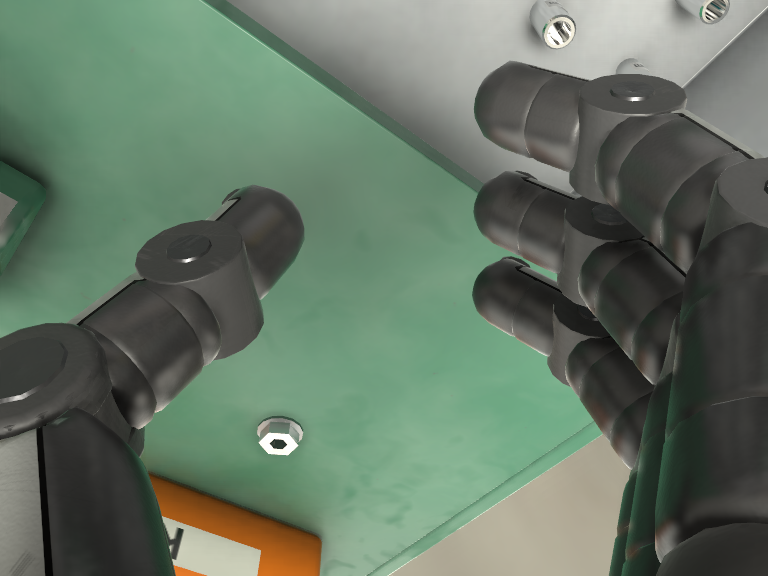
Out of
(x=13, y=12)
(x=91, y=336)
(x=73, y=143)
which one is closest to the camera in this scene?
(x=91, y=336)

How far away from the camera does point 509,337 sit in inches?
12.32

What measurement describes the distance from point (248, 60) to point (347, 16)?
0.153 meters

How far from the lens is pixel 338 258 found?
28.1 cm

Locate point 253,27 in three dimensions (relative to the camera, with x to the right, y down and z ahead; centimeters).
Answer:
(-4.7, -9.4, 22.5)

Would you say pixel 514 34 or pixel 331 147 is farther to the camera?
pixel 514 34

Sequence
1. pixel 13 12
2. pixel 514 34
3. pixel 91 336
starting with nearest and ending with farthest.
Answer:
pixel 91 336 < pixel 13 12 < pixel 514 34

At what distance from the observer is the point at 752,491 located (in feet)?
0.146

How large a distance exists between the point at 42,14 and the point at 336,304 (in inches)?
6.42

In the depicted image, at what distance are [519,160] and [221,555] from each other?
31.2cm

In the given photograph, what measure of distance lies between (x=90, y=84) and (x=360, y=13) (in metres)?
0.177

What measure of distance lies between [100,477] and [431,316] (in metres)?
0.234

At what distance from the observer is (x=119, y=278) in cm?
28.8

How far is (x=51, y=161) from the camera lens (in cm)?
25.0

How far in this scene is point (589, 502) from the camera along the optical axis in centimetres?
108.7

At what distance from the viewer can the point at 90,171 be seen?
0.253 meters

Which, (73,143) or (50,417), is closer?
(50,417)

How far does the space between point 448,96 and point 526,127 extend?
0.295m

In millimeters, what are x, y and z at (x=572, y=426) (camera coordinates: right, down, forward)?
(108, 80, 357)

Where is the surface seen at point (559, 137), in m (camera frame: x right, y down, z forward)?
(0.029, -0.025, 0.103)

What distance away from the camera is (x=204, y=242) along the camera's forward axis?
0.370ft

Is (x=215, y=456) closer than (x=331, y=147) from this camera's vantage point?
No

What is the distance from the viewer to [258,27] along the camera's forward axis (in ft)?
0.748
